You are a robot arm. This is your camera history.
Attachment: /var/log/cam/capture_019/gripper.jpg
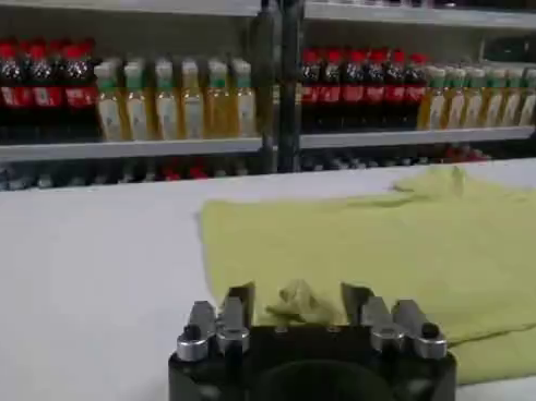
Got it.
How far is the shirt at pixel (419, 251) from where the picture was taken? 373 mm
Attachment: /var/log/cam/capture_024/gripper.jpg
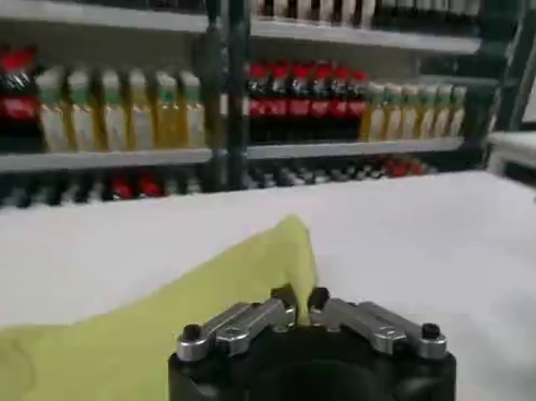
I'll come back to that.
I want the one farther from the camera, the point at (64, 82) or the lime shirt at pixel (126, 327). The point at (64, 82)
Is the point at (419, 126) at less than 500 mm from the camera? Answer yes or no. No
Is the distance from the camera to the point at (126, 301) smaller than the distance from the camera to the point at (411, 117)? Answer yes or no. Yes
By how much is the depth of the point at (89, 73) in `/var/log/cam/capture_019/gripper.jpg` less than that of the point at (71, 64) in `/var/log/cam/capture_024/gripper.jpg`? 210 mm
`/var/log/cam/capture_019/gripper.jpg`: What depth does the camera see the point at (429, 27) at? 1388 mm
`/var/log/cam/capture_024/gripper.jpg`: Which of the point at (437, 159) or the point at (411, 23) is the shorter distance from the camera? The point at (411, 23)
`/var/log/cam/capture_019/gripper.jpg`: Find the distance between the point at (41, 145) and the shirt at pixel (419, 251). 946 mm
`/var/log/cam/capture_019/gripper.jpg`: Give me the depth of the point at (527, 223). 434 mm
